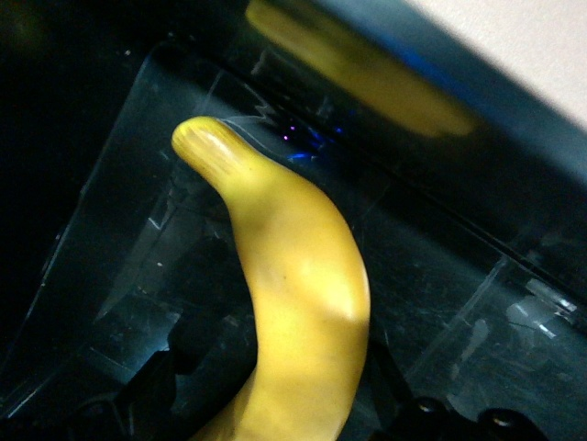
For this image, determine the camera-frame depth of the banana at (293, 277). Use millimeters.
The banana at (293, 277) sits about 103 mm away.
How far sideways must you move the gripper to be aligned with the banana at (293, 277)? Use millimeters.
Around 10 mm to the right.
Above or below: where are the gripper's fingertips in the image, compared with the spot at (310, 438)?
The gripper's fingertips appear above the spot at (310, 438) in the image.
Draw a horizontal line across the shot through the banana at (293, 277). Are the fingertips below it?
Yes.
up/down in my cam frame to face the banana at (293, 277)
Direction: up.
